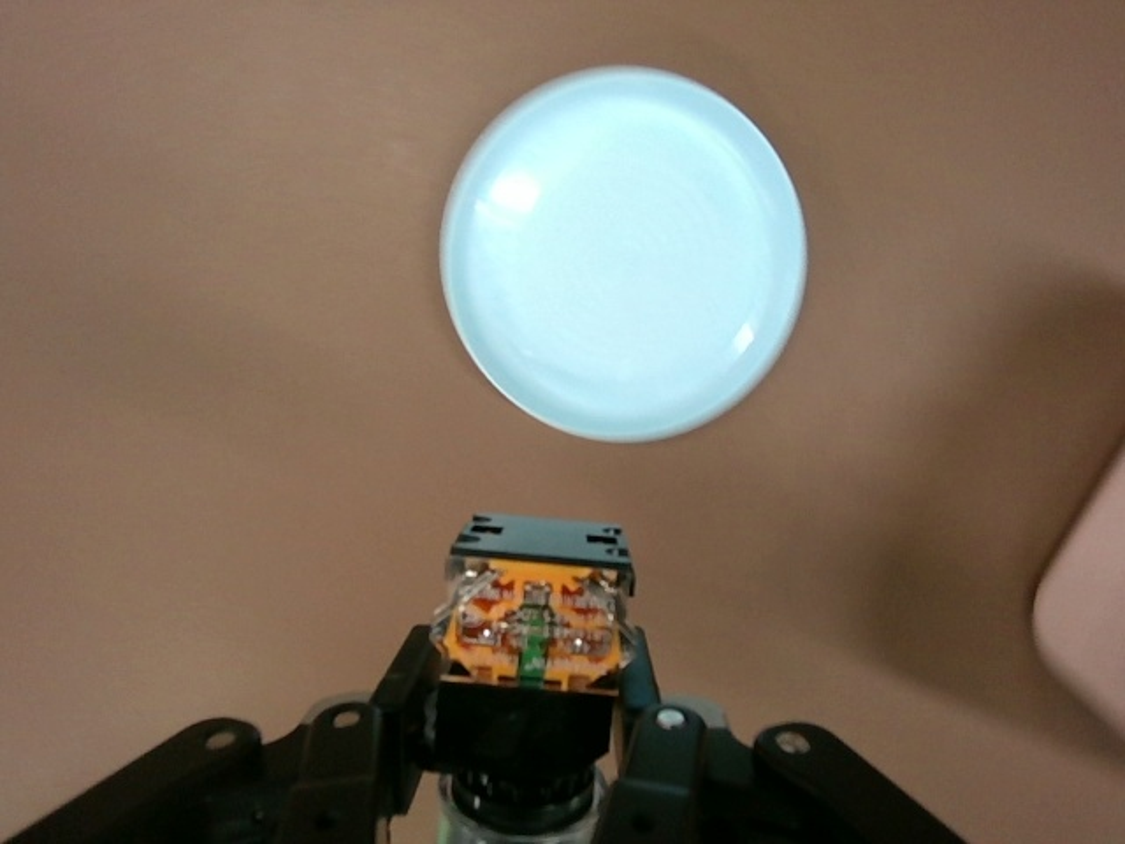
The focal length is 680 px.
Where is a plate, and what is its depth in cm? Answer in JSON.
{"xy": [623, 227], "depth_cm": 36.0}
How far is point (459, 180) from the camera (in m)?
0.35
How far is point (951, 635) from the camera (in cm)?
40.7
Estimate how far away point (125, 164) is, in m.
0.36
